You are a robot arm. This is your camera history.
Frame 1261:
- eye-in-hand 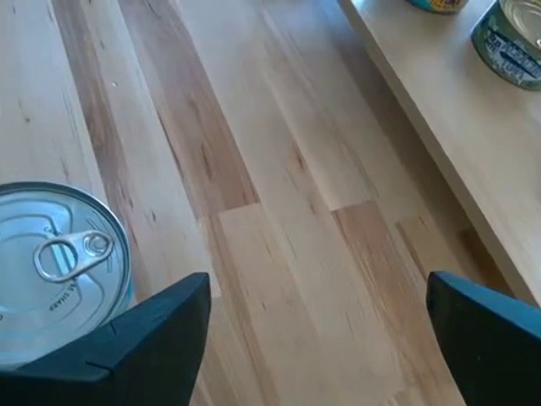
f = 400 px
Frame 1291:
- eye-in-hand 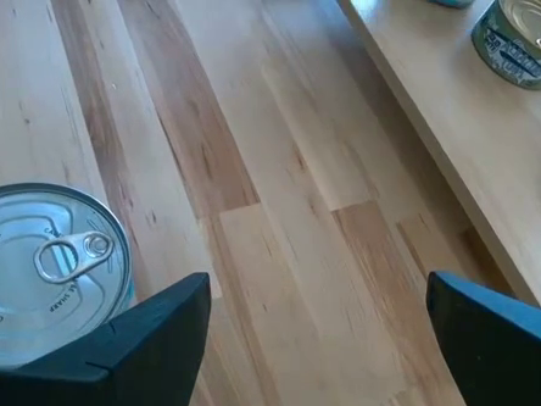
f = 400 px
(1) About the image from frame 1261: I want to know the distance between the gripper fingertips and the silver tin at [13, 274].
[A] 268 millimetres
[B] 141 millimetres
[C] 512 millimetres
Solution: B
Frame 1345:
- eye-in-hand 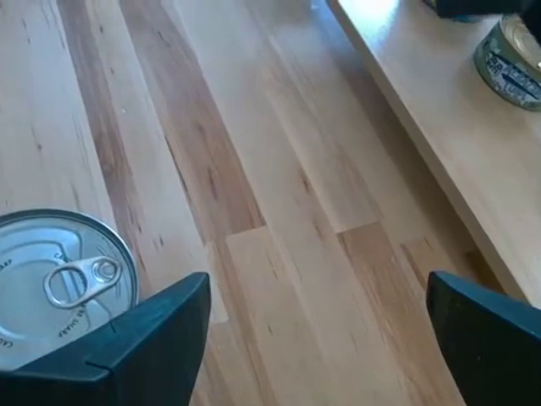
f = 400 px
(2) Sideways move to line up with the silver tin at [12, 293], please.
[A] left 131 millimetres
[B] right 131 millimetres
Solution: A
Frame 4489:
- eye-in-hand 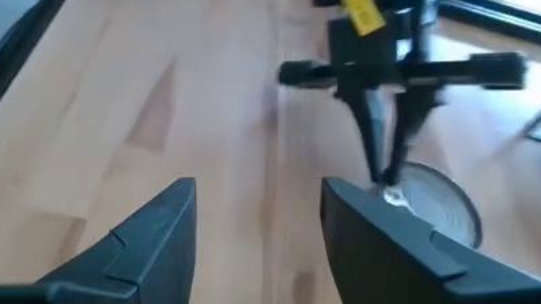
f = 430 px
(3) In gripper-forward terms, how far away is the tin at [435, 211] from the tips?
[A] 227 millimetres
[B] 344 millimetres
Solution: A
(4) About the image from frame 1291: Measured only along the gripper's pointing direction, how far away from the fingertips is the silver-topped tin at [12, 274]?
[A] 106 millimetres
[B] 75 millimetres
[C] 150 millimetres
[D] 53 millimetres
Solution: D
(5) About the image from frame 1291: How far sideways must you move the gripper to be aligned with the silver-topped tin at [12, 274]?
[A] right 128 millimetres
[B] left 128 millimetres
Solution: B
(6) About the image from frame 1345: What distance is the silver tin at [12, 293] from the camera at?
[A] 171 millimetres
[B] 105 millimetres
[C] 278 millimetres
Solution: A
